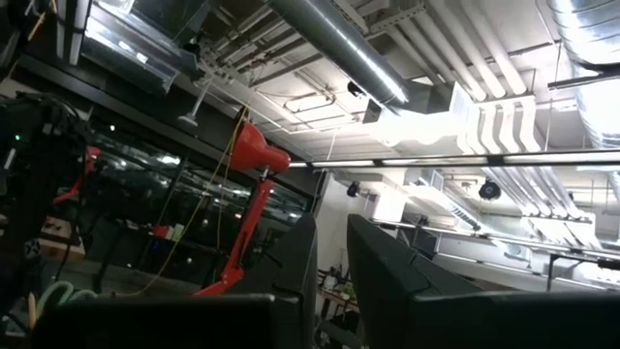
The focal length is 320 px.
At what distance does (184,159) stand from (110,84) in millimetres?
1382

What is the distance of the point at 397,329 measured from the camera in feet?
0.22

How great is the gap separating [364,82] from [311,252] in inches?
101.07

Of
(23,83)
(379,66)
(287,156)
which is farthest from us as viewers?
(23,83)

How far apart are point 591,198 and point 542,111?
5.969 ft

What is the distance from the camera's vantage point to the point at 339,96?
376.8 centimetres

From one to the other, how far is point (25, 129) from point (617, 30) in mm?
2252

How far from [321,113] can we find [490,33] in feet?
7.73

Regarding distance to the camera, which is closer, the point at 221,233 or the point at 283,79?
the point at 283,79

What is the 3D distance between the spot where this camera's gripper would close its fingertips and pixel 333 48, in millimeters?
2248

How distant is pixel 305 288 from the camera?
0.198ft

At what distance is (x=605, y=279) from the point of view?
4029 mm

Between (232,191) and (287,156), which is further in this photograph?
(232,191)

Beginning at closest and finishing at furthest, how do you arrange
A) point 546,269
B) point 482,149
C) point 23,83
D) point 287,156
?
point 287,156 < point 482,149 < point 23,83 < point 546,269

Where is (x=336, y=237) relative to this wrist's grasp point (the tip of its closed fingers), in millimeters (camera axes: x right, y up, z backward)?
(480, -1116, -5292)

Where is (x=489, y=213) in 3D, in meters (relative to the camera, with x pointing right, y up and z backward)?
(2.930, -0.678, -5.037)

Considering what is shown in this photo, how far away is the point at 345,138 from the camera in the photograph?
4502 mm

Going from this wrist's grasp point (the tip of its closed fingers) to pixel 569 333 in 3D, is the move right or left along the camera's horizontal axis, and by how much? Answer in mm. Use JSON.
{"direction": "right", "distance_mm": 20}

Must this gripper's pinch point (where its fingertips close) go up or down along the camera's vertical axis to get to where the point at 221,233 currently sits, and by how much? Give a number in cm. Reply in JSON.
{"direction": "down", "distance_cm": 90.9}

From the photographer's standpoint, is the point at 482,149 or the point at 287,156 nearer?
the point at 287,156

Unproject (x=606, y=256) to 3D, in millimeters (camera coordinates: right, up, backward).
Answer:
(3653, -1036, -3803)

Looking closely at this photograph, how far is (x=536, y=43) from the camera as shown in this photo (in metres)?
2.22

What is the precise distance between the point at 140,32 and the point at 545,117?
157.33 inches

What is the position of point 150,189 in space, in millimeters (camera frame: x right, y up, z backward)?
(-2180, -247, -4340)

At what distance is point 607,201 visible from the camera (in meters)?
3.62

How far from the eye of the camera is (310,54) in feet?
10.63

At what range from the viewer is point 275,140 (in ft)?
17.31
